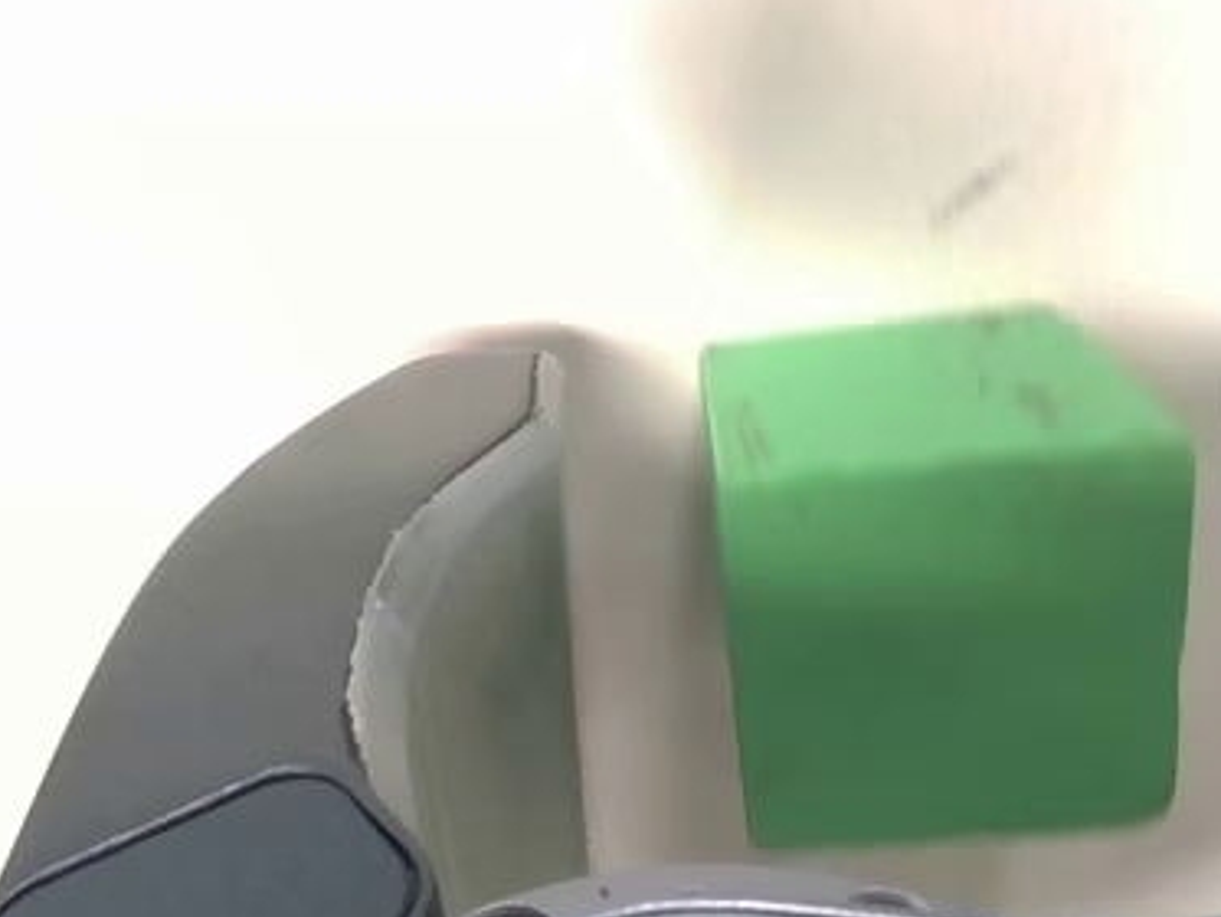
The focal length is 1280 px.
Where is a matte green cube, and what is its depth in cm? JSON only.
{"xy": [947, 496], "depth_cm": 11.1}
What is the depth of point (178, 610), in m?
0.09
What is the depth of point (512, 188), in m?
0.14
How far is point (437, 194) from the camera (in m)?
0.14
